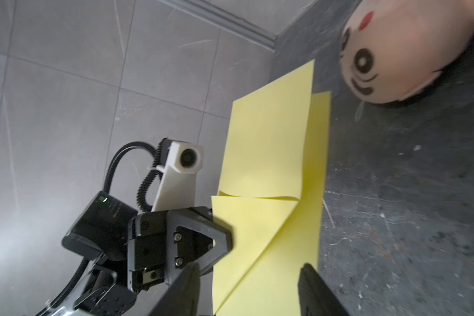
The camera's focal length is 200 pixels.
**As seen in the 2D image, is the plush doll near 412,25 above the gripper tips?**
yes

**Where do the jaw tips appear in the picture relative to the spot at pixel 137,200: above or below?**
below

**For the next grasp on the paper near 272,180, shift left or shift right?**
right

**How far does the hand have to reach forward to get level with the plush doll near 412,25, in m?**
0.121

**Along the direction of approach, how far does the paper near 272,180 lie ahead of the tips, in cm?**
6.3

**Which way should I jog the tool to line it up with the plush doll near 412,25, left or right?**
right

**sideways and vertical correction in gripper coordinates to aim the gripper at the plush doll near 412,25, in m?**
right 0.130 and up 0.103

